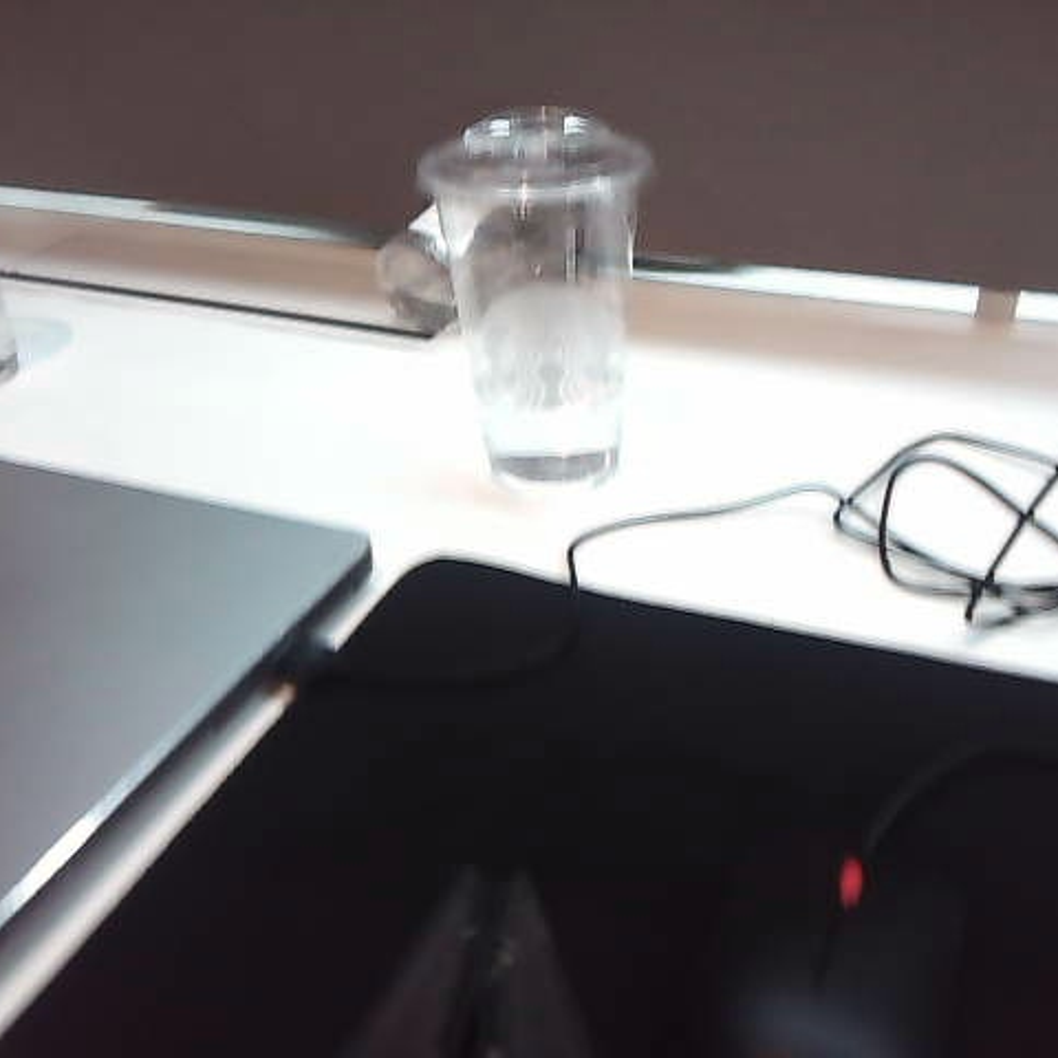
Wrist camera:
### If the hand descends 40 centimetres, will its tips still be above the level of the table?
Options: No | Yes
No

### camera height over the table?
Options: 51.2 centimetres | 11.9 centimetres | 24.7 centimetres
24.7 centimetres

